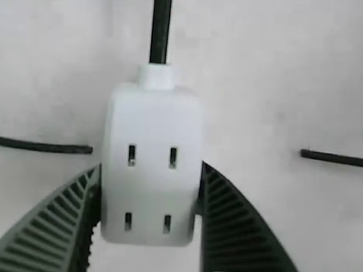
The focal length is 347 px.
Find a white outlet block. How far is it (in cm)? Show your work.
Position in the image: (151, 158)
Endpoints: (149, 245), (155, 64)
Apparent size = sqrt((155 - 149)^2 + (245 - 64)^2) = 181 px
True size ≈ 5.6 cm
Depth = focal length * true size / apparent size = 347 * 5.6 / 181 = 10.7 cm
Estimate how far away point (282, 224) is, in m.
0.16
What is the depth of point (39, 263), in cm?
8.2
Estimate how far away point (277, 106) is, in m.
0.14
